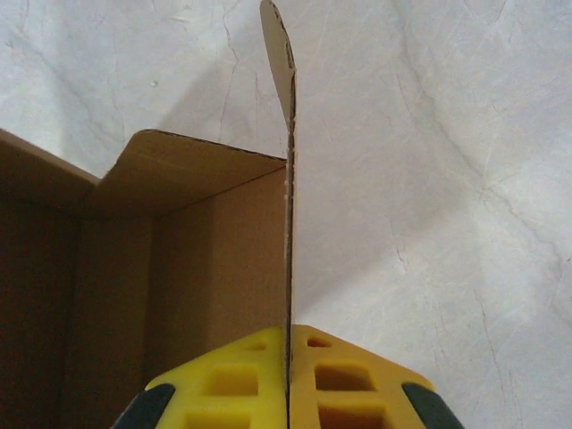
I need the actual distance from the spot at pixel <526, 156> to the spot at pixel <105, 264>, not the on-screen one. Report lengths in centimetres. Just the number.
28.1

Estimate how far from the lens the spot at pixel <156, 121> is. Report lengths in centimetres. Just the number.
24.4

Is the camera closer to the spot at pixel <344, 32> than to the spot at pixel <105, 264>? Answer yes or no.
no

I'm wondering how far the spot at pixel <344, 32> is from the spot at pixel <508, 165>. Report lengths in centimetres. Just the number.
14.4

